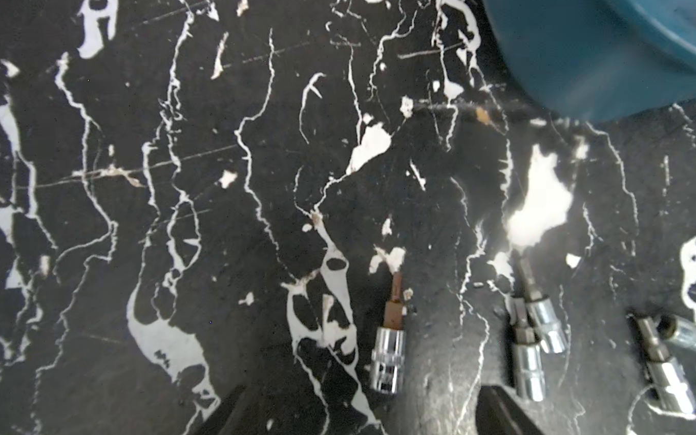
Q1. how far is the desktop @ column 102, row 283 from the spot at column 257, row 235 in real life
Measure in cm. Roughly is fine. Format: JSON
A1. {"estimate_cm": 5}

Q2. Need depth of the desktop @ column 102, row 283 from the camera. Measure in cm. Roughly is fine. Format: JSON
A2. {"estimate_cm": 13}

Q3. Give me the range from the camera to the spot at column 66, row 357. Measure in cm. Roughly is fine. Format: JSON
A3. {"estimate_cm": 12}

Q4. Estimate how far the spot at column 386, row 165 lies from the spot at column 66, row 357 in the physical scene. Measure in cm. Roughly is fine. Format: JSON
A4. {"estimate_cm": 13}

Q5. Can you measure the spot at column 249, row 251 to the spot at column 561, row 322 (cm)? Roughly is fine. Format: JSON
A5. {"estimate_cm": 13}

